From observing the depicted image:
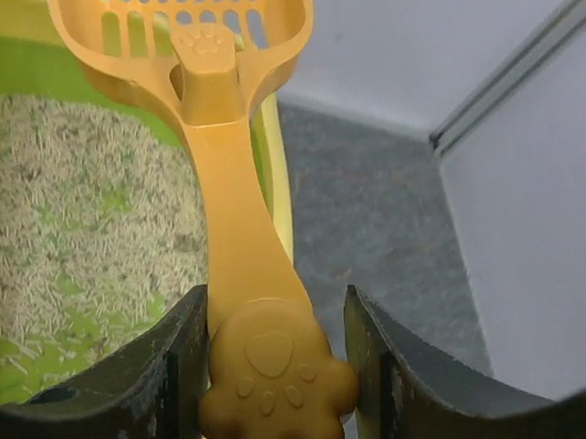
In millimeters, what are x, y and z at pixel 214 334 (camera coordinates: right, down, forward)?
(-19, 28, 121)

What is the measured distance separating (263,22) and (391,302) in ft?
1.137

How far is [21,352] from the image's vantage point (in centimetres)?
33.7

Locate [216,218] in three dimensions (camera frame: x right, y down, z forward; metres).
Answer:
(-0.022, 0.000, 0.143)

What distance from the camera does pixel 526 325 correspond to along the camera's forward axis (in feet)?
1.746

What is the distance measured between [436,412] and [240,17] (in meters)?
0.199

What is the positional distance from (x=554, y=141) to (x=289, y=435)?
539 millimetres

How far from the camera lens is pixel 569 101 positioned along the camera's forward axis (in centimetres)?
53.6

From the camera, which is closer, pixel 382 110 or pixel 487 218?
pixel 487 218

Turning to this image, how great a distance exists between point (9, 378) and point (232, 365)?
28.7cm

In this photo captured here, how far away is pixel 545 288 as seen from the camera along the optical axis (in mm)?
520

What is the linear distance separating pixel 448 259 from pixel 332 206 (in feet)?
0.497

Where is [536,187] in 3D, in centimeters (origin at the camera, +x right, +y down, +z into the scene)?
(26.8, -3.5, 55.5)

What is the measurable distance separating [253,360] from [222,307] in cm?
2.0

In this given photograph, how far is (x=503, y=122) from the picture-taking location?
2.029 feet

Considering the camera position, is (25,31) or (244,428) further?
(25,31)

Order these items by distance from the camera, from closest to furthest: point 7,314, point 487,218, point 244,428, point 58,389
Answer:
point 58,389, point 244,428, point 7,314, point 487,218

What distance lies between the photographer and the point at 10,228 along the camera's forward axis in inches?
14.77

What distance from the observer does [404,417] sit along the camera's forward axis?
8.2 centimetres

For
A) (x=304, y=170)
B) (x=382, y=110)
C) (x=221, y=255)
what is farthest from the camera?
(x=382, y=110)

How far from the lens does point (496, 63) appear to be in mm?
615

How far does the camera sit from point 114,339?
36.7 cm
